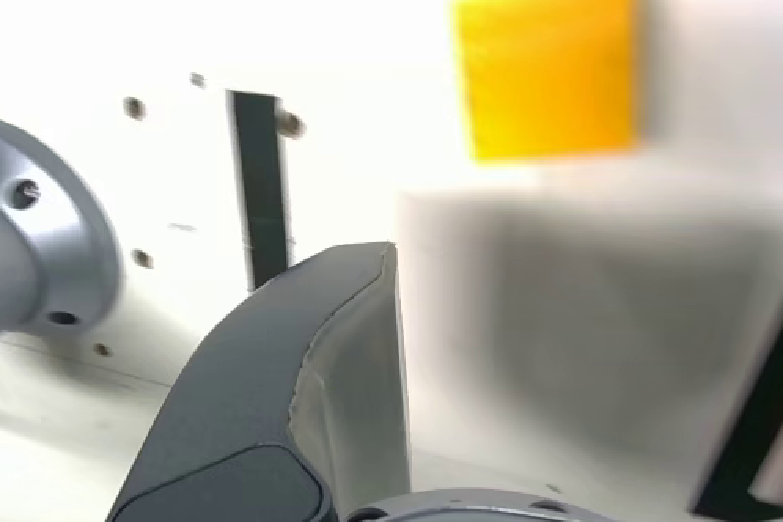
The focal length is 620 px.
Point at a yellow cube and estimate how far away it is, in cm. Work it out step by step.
Pixel: (544, 41)
Edges: (465, 75), (635, 54)
Apparent span = √((635 - 465)² + (75 - 54)²) = 171 px
True span ≈ 3.9 cm
Depth = focal length × true span / apparent span = 620 × 3.9 / 171 = 14.1 cm
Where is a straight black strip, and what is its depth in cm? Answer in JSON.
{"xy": [255, 128], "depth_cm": 21.7}
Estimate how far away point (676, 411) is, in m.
0.224
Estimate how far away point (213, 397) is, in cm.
8.4
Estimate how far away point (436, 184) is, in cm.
20.7
